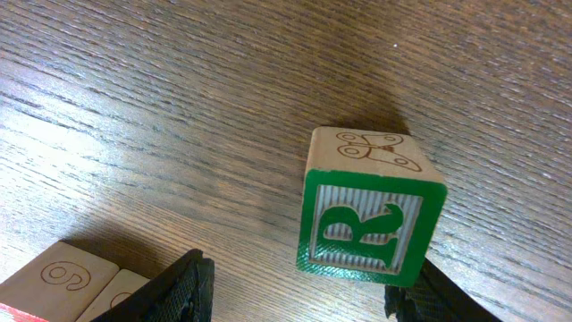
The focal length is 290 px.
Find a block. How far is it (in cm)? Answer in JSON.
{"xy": [376, 189], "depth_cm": 6.1}
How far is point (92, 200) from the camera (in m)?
0.114
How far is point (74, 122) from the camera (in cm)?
10.0
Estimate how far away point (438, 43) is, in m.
0.075
